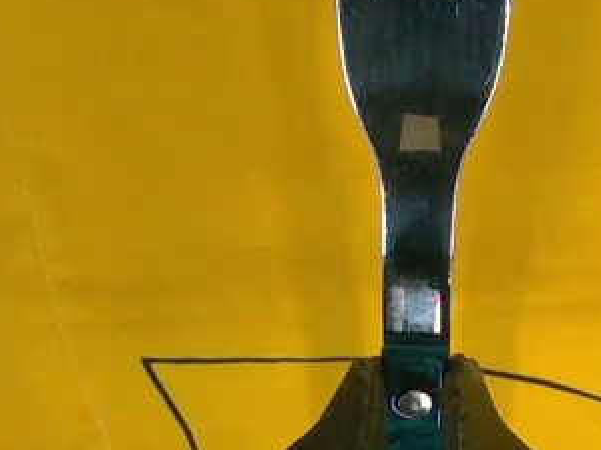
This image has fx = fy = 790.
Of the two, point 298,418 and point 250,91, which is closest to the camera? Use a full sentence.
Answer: Of point 250,91 and point 298,418, the one nearer the lens is point 250,91.
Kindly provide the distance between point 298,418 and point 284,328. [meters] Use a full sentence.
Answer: Measured point to point, point 298,418 and point 284,328 are 0.029 m apart.
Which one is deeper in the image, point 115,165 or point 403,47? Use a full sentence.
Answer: In this photo, of point 403,47 and point 115,165, the more distant one is point 115,165.
